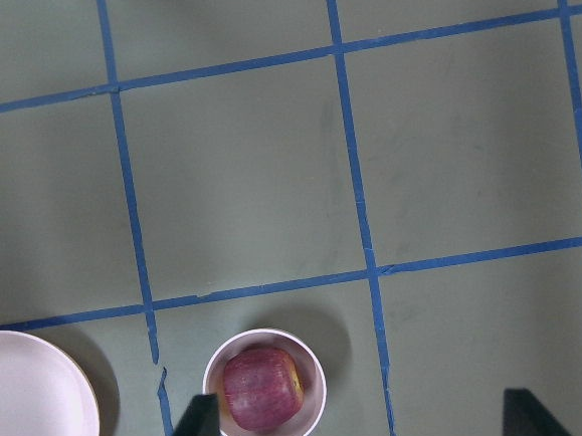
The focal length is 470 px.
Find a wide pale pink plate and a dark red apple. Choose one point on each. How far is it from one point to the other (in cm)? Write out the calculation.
Wide pale pink plate: at (47, 401), depth ≈ 50.9 cm
Dark red apple: at (262, 386), depth ≈ 43.7 cm
Difference in the image plane ≈ 24.8 cm
Depth difference = 50.9 - 43.7 = 7.2 cm
Distance = √(difference in the image plane² + depth difference²) = √(24.8² + 7.2²) = 25.8 cm
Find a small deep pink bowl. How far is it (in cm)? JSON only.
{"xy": [303, 423], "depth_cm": 46.4}
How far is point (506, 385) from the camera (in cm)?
49.4
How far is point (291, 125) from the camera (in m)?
0.498
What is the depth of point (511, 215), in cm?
49.1
